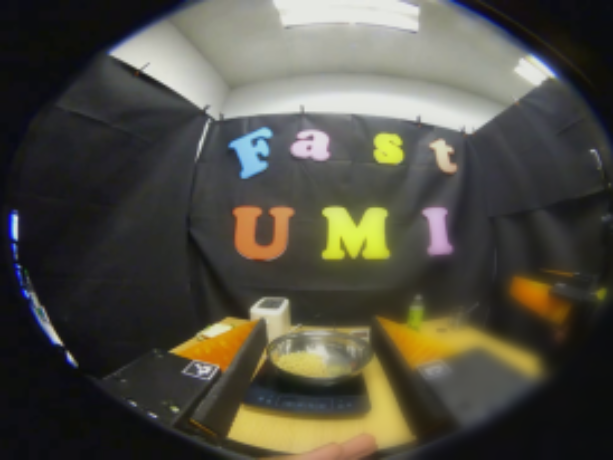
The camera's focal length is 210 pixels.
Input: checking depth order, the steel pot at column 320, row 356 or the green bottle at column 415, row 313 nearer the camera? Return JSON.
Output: {"estimate": "steel pot"}
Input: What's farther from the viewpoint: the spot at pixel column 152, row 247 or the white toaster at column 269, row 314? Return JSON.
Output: {"estimate": "spot at pixel column 152, row 247"}
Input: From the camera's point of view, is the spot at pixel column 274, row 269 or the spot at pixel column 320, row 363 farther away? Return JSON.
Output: {"estimate": "spot at pixel column 274, row 269"}
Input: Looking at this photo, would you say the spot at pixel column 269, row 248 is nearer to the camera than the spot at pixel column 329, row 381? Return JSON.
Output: {"estimate": false}
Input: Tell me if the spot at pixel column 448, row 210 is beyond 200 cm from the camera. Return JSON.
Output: {"estimate": false}
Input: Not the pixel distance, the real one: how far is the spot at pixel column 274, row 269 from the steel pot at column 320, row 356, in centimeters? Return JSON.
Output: {"estimate_cm": 58.5}
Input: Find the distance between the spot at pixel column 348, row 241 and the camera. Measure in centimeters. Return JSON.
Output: {"estimate_cm": 99.2}
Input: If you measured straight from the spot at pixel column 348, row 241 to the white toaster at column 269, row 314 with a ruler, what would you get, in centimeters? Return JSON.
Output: {"estimate_cm": 56.0}
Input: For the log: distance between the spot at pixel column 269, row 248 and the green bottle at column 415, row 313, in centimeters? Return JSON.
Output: {"estimate_cm": 74.4}
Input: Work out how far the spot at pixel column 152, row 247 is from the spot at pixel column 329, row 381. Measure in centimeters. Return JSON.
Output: {"estimate_cm": 90.7}
